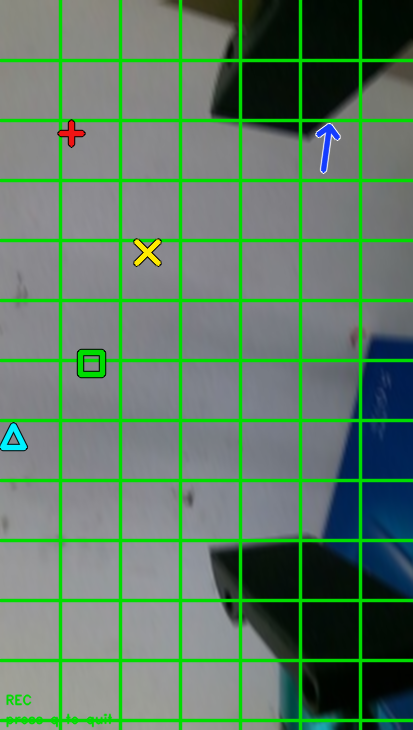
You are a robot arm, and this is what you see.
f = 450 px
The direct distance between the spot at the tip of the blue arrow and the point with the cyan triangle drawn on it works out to 243 mm.
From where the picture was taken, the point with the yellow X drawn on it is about 244 mm away.
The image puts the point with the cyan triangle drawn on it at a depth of 245 mm.
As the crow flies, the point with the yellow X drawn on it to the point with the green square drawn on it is 67 mm.
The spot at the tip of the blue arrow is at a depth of 248 mm.
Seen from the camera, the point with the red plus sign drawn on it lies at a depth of 235 mm.
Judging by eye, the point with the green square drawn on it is 246 mm from the camera.
